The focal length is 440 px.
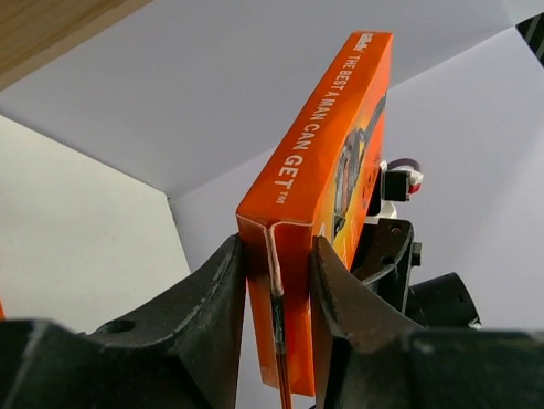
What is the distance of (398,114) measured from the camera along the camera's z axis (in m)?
1.020

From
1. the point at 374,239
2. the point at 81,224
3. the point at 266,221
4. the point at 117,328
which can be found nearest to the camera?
the point at 117,328

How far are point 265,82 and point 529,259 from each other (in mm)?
649

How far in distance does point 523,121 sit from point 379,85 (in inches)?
34.04

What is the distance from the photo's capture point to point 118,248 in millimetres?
804

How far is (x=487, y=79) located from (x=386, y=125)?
253mm

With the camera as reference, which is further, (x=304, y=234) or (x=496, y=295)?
(x=496, y=295)

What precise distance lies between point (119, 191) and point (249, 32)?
0.421 m

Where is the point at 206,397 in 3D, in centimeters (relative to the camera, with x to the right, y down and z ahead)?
(-1.2, 3.5, 7.9)

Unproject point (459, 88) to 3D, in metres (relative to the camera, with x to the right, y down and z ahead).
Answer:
(0.442, -0.271, 0.988)

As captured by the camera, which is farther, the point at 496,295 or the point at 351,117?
the point at 496,295

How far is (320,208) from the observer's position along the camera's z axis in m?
0.133

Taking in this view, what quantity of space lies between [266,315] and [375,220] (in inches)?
6.41

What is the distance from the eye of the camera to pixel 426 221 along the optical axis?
946 millimetres

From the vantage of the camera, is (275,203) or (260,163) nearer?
(275,203)

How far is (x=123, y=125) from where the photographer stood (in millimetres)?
819

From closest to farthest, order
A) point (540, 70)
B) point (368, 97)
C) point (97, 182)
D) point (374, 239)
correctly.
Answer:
1. point (368, 97)
2. point (374, 239)
3. point (97, 182)
4. point (540, 70)

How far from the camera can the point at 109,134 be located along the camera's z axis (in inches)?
32.68

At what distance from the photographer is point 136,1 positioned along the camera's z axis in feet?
1.102

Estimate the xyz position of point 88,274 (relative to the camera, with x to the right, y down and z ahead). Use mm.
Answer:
(-285, 109, 694)

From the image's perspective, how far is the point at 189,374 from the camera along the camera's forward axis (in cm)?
6.7

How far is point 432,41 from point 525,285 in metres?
0.553

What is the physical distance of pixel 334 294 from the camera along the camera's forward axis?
9.2 cm
